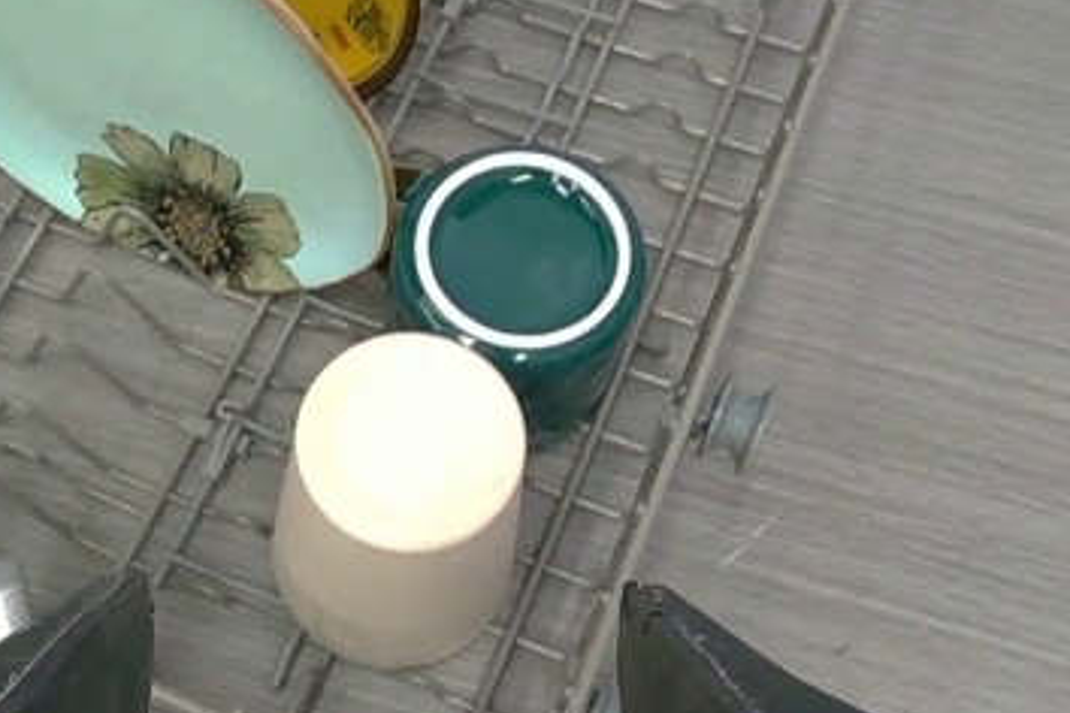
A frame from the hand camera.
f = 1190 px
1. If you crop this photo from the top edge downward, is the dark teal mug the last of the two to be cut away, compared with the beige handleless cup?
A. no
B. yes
A
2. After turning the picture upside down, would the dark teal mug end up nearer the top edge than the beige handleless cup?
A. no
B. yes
A
